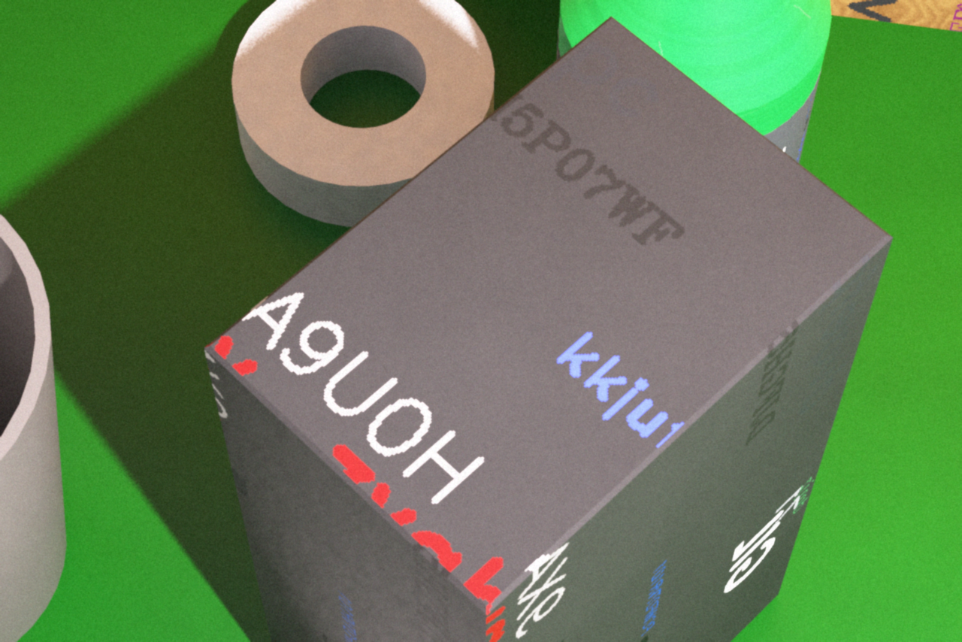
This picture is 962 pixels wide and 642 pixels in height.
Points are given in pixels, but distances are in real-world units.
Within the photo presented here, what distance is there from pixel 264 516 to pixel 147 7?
227mm

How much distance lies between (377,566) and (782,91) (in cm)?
15.7

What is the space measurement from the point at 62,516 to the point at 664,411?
0.622 feet

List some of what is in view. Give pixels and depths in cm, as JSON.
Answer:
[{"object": "box", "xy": [553, 377], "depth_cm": 34.3}]

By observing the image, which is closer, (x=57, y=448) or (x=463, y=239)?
(x=463, y=239)

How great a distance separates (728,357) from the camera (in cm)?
34.5

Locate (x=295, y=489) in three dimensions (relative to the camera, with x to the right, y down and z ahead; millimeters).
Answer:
(-31, 28, 361)

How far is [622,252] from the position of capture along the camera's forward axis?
0.355m

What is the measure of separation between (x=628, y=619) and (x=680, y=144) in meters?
0.091

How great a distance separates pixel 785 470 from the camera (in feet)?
1.355

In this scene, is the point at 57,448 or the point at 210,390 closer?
the point at 57,448

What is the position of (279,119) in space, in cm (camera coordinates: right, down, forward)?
(-5.1, -5.0, 53.6)

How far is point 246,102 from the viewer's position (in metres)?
0.538

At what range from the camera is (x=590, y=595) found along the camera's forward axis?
36.3 centimetres

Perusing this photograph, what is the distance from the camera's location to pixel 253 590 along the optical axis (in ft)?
1.620

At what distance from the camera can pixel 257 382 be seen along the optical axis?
13.48 inches

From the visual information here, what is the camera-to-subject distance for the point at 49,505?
0.455 metres

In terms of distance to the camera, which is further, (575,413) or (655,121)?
(655,121)
